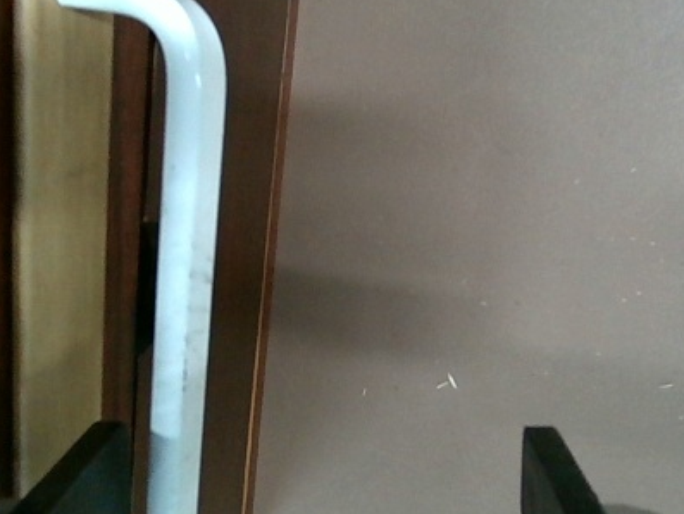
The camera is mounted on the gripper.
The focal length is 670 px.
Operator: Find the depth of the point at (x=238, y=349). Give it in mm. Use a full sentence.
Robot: Seen from the camera, the point at (x=238, y=349) lies at a depth of 284mm.
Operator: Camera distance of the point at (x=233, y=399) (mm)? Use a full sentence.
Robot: The depth of the point at (x=233, y=399) is 291mm.
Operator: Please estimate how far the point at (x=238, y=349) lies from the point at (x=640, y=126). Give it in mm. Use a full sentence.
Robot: The segment joining the point at (x=238, y=349) and the point at (x=640, y=126) has a length of 184mm.
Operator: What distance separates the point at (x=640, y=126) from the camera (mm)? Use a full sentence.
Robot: Seen from the camera, the point at (x=640, y=126) lies at a depth of 248mm.
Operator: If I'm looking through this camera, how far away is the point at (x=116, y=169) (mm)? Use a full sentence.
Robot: Measured from the camera, the point at (x=116, y=169) is 164mm away.
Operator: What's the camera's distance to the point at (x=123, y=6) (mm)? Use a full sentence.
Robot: From the lens, the point at (x=123, y=6) is about 122mm away.
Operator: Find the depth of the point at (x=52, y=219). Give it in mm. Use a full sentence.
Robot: The image puts the point at (x=52, y=219) at a depth of 141mm.
